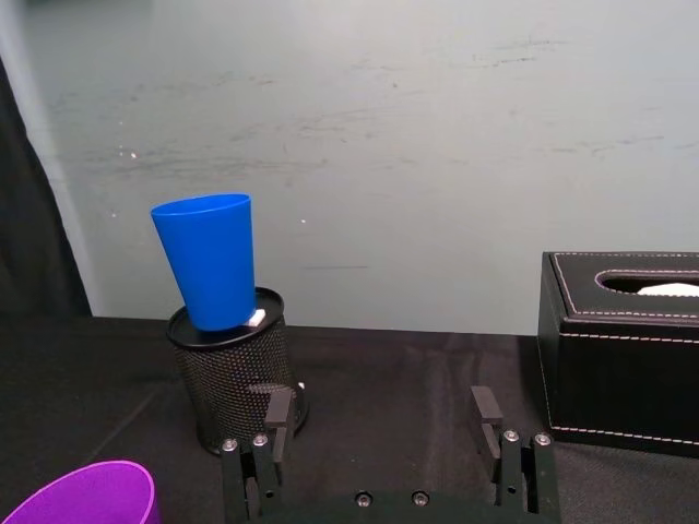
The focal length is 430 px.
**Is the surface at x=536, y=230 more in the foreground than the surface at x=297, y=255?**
Yes.

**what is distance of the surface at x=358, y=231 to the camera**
75.1 centimeters.

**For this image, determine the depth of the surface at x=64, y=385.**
It's roughly 42.4 centimeters from the lens.

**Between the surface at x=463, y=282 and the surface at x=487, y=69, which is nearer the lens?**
The surface at x=487, y=69 is the nearer one.

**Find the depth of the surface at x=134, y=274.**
About 91.4 centimeters from the camera.

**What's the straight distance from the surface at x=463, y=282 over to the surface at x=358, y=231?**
Roughly 20.0 centimeters in a straight line.

